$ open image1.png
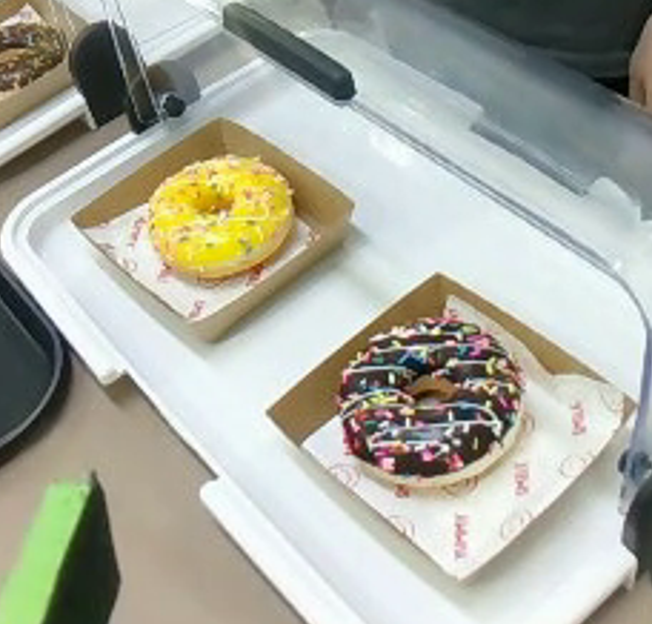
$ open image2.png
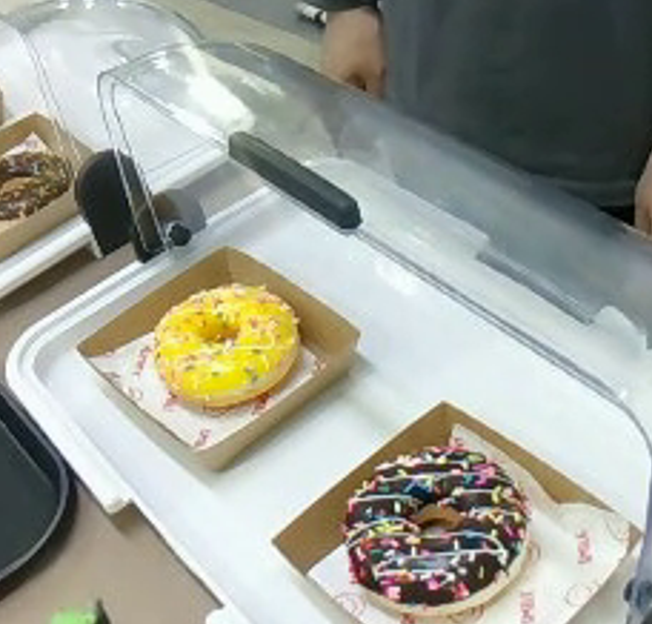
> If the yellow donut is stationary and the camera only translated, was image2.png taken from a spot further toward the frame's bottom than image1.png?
no
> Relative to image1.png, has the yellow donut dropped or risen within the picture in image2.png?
dropped
